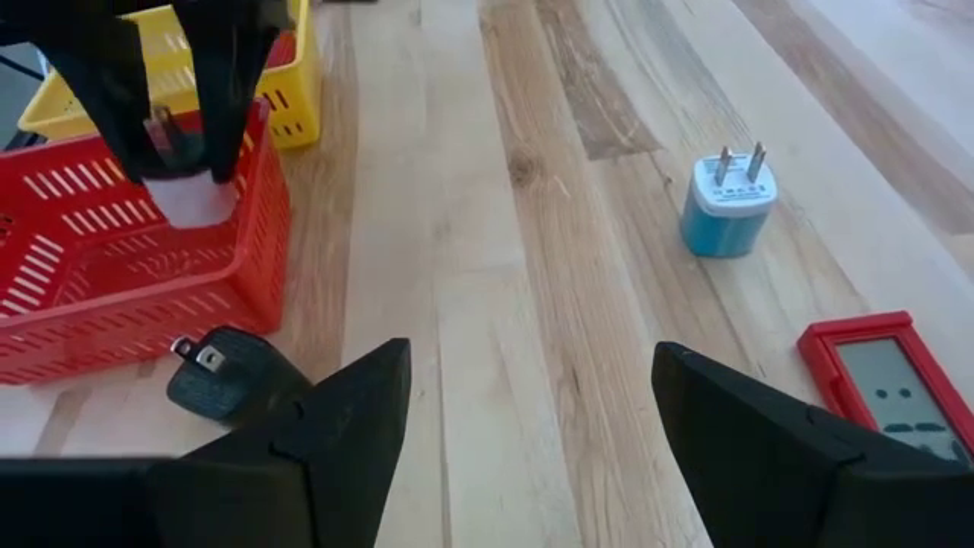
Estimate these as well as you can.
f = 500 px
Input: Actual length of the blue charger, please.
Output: Approximately 45 mm.
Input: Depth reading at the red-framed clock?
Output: Approximately 169 mm.
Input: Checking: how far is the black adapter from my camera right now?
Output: Approximately 173 mm.
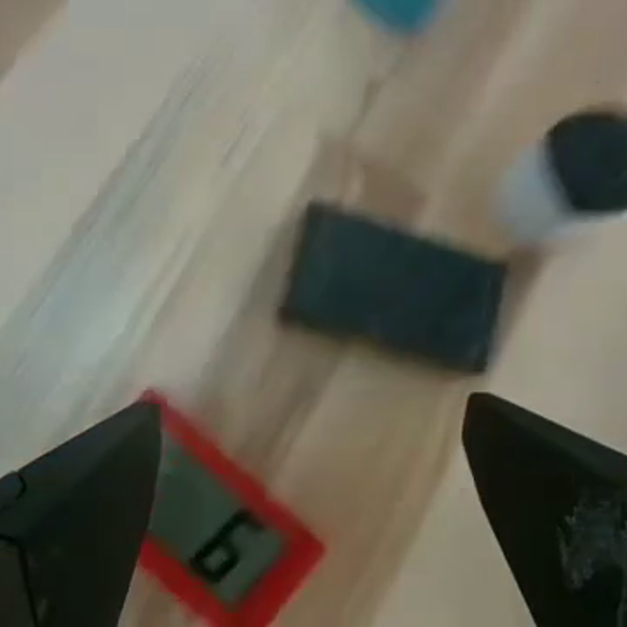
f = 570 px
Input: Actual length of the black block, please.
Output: Approximately 61 mm.
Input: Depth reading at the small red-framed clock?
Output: Approximately 155 mm.
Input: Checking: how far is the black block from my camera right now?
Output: Approximately 158 mm.
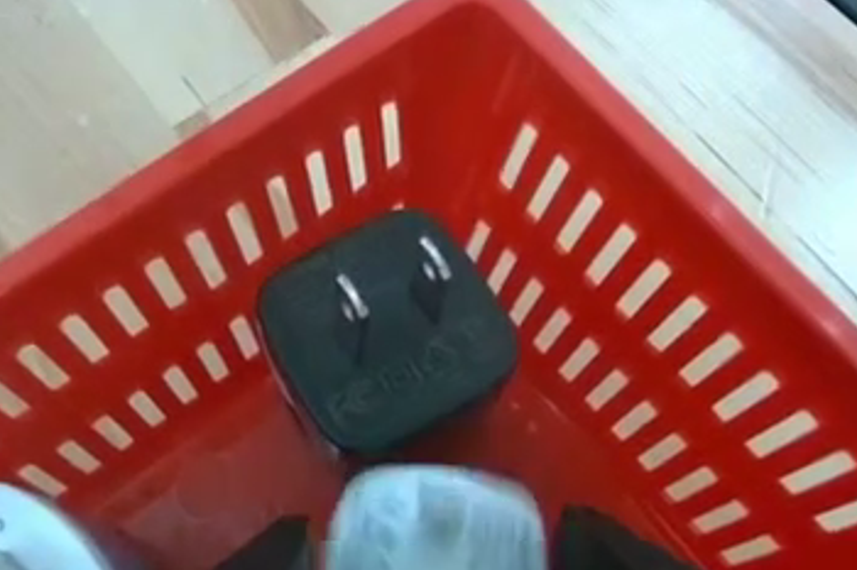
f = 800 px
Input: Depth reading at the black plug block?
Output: Approximately 116 mm.
